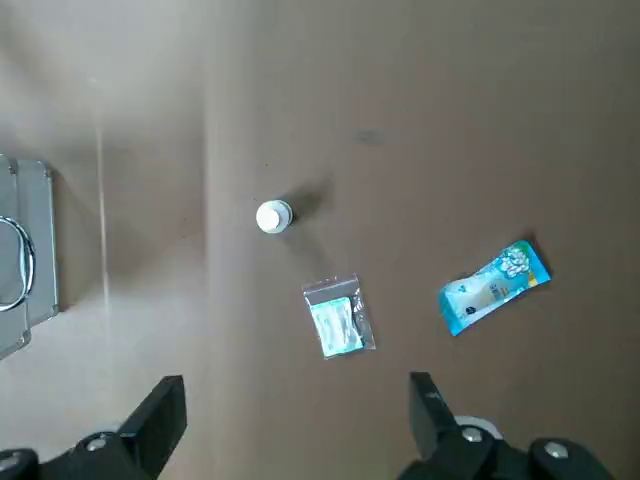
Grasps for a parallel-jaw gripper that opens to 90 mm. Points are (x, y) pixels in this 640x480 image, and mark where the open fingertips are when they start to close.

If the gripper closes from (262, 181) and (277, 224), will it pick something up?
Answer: No

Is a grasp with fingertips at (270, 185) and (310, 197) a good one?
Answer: No

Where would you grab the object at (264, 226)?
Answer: [[264, 195], [282, 237]]

